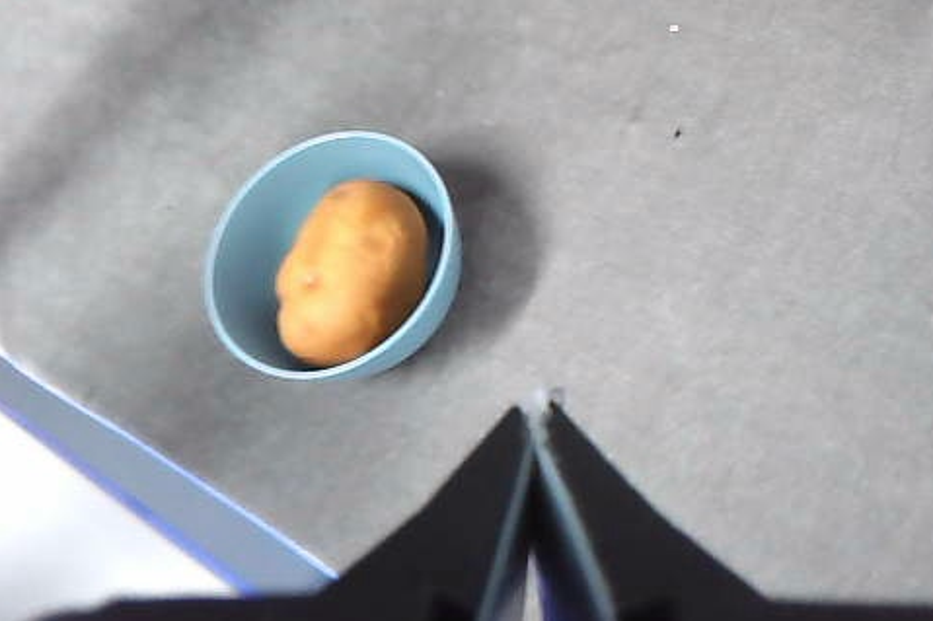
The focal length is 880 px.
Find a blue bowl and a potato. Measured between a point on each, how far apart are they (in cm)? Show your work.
Blue bowl: at (260, 224), depth: about 42.4 cm
Potato: at (351, 279), depth: about 38.0 cm
Gap across the image: about 5.9 cm
Depth gap = 42.4 - 38.0 = 4.4 cm
Total distance = sqrt(gap across the image^2 + depth gap^2) = sqrt(5.9^2 + 4.4^2) = 7.4 cm
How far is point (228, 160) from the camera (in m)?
0.500
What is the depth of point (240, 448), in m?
0.427
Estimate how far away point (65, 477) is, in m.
0.454
